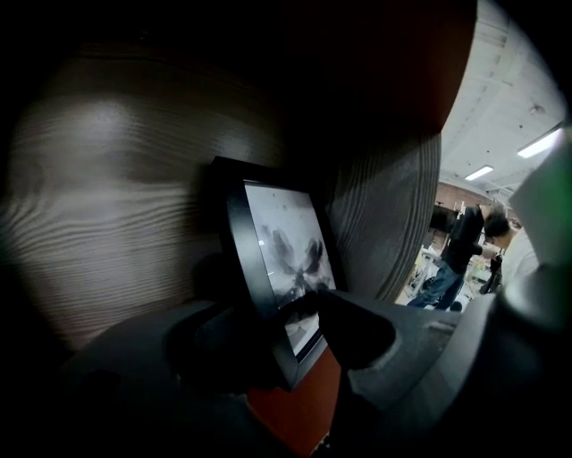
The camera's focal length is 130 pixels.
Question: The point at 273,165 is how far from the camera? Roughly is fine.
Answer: 12 centimetres.

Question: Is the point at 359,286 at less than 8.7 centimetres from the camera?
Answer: No.

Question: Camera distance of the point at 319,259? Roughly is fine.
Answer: 12 centimetres.

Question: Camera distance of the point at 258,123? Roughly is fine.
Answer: 10 centimetres.

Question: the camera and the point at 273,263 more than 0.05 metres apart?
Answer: Yes.

